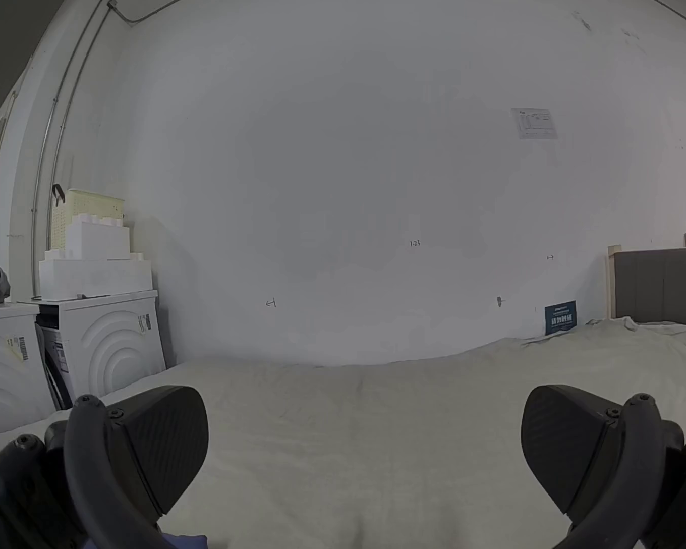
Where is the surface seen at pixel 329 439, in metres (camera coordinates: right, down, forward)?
(-0.036, 0.376, 0.586)

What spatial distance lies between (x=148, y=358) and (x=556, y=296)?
6.158 feet

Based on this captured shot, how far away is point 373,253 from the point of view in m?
1.167

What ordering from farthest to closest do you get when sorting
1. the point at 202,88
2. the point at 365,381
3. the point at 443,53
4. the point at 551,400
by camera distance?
the point at 202,88 > the point at 443,53 > the point at 365,381 > the point at 551,400

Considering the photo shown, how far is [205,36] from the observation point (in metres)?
1.277

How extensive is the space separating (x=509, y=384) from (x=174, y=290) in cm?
151.9

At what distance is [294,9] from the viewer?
3.859ft

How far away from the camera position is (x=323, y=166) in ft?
3.892

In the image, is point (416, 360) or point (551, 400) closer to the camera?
point (551, 400)

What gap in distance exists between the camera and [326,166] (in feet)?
3.883

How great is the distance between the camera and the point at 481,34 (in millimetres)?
1006

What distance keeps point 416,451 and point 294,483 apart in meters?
0.244

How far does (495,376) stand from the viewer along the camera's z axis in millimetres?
766

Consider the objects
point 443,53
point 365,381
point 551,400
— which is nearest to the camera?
point 551,400

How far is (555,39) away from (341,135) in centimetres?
140.3

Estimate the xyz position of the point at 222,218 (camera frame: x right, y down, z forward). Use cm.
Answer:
(-58.2, -25.6, 128.0)

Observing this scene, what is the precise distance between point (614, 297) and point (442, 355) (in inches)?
34.04

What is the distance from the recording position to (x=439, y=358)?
1052mm

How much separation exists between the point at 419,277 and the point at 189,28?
2222 millimetres

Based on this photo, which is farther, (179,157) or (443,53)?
(179,157)

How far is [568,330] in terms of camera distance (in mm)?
959

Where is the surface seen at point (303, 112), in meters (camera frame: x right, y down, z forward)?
(-0.195, -0.750, 1.190)

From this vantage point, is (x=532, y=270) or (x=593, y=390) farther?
(x=532, y=270)
